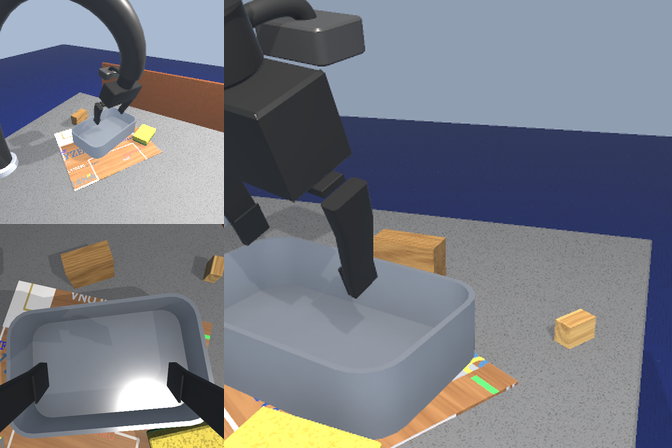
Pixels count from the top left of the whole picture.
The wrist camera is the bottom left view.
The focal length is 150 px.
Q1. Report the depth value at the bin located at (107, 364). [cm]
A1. ~22.2 centimeters.

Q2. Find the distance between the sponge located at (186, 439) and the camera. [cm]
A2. ~18.3 centimeters.

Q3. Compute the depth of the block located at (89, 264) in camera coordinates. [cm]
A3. ~20.7 centimeters.

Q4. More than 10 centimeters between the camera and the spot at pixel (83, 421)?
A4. Yes.

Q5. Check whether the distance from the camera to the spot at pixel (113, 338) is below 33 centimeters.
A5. Yes.

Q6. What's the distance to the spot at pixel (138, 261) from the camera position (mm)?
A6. ~251 millimeters.

